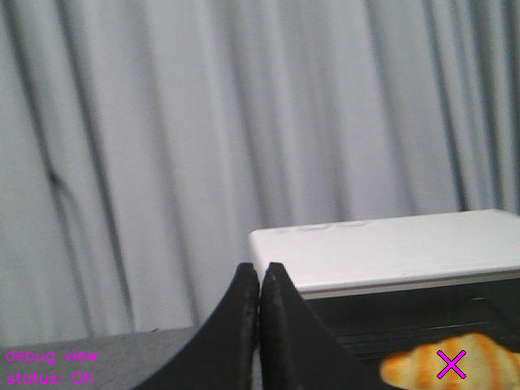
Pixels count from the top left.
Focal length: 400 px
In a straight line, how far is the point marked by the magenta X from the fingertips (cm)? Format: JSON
{"result_cm": 35.9}
